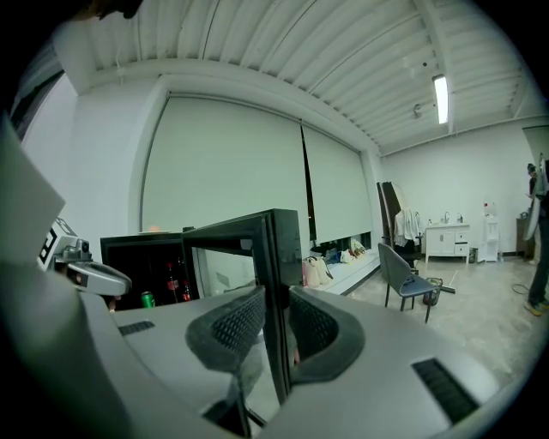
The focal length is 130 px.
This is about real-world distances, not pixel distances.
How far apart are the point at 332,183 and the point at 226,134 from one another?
5.162 feet

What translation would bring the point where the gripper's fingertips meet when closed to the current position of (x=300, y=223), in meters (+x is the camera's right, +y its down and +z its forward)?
(0.297, -0.024, 1.457)

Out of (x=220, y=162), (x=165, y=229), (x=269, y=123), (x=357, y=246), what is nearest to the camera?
(x=165, y=229)

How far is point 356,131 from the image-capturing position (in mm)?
2069

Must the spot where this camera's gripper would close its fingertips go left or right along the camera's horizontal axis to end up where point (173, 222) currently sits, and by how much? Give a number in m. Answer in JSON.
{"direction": "left", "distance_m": 0.824}

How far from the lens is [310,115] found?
1.54m

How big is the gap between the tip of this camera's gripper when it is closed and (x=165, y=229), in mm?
1142

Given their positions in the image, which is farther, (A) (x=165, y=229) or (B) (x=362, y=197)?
(B) (x=362, y=197)

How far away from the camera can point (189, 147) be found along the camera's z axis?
952mm

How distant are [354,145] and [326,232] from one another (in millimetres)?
2082

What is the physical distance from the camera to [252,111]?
1287 mm

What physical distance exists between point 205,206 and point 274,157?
3.070ft

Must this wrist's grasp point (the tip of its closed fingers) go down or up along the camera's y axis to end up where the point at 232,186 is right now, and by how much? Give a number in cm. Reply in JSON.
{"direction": "up", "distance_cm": 37.8}

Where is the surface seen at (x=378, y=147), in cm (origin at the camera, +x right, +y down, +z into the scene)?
(268.6, -193.3, 262.4)

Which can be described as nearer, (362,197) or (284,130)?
(284,130)

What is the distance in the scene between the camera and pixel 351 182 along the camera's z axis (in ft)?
7.08

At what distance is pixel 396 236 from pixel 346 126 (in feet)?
7.29

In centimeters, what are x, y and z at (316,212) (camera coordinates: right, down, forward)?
(50.6, -11.3, 162.8)

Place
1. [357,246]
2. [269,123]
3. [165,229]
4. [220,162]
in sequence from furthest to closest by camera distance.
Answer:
[357,246] > [269,123] > [220,162] > [165,229]

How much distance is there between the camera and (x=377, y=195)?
7.644 ft

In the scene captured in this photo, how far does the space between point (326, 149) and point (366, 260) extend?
1.99 meters

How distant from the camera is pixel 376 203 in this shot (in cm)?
236.1

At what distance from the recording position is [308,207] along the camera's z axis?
164.2cm

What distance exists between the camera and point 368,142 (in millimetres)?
2338

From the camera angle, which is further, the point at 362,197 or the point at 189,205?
the point at 362,197

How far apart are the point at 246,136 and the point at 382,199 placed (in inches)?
109.75

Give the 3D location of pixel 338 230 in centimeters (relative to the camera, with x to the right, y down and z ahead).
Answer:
(91.5, 13.8, 181.9)
